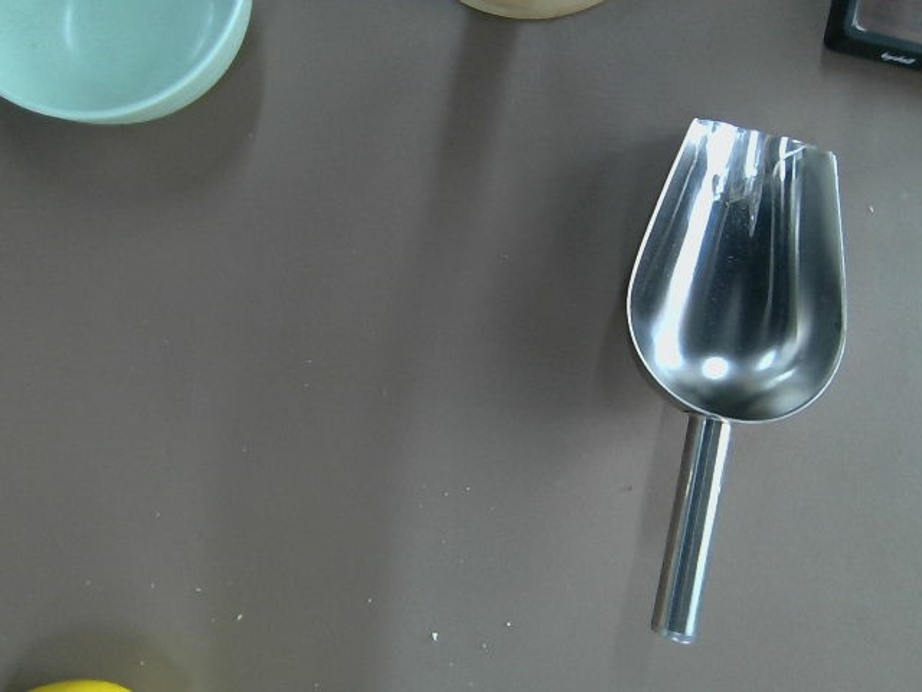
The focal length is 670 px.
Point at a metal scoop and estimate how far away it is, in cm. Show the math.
Position in the image: (738, 280)
Opposite edges: (656, 381), (829, 381)
Size in the image = 829 − 656 = 173 px
True size ≈ 7.5 cm
Depth = focal length × true size / size in the image = 670 × 7.5 / 173 = 29.0 cm
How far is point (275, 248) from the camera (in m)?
0.33
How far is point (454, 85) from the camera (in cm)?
33.2
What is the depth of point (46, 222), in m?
0.33
